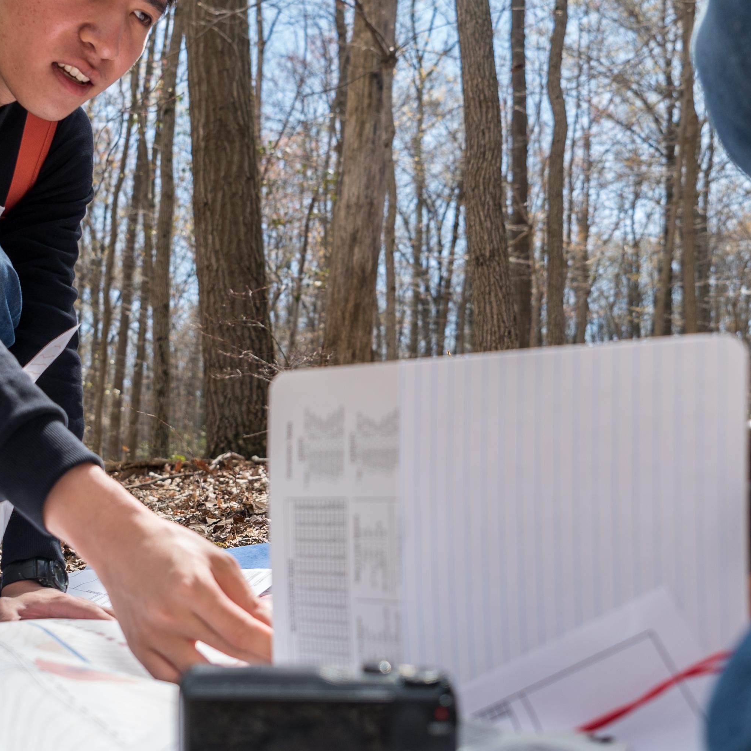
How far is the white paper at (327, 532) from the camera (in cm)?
71.6
